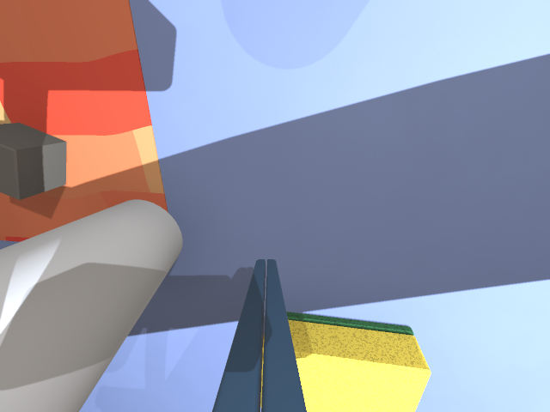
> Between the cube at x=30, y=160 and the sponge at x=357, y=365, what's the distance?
That's roughly 8.4 inches.
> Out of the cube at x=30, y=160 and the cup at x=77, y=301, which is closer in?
Pretty sure it's the cup.
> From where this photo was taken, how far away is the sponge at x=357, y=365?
Approximately 5.7 inches.
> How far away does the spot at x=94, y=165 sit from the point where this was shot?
6.0 inches from the camera.
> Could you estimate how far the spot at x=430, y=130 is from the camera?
4.7 inches.
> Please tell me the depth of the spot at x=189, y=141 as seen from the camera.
Somewhere near 5.5 inches.
